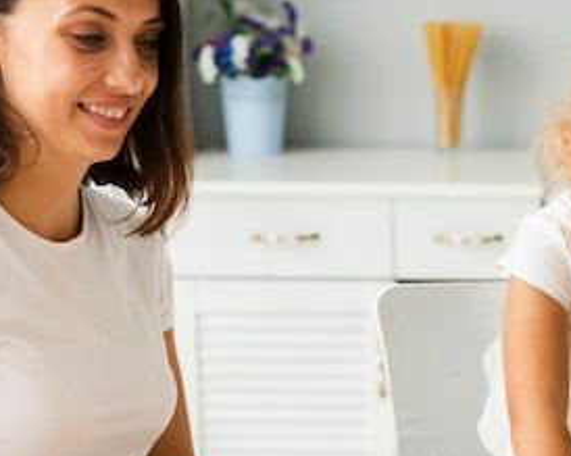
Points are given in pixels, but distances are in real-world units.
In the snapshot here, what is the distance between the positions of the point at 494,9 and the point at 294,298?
932 millimetres

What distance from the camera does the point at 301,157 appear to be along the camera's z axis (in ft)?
10.6

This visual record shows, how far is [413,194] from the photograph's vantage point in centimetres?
282

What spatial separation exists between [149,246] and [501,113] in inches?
79.1

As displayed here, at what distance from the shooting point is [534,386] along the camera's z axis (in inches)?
53.4

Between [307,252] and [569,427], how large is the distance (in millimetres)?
1426

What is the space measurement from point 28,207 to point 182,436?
323 millimetres

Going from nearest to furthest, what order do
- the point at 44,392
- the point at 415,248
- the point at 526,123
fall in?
the point at 44,392 < the point at 415,248 < the point at 526,123

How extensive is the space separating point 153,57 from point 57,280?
232 millimetres

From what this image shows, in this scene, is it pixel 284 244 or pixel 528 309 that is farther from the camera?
pixel 284 244

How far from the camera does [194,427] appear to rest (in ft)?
9.62

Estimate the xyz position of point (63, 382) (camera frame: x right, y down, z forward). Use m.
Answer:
(-0.20, 0.14, 1.34)

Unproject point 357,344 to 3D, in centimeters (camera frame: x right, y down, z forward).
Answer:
(14, 23, 288)

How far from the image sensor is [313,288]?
2866mm

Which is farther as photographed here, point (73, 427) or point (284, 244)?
point (284, 244)

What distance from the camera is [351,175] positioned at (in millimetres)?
2931

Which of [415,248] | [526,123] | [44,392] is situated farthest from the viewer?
[526,123]

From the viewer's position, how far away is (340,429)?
293 cm

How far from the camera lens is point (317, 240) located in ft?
9.36

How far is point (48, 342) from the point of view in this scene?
134cm

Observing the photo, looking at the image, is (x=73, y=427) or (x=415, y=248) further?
(x=415, y=248)

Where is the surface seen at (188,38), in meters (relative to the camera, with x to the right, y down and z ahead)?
(-0.22, -0.43, 3.41)

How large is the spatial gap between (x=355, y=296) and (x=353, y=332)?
0.07m
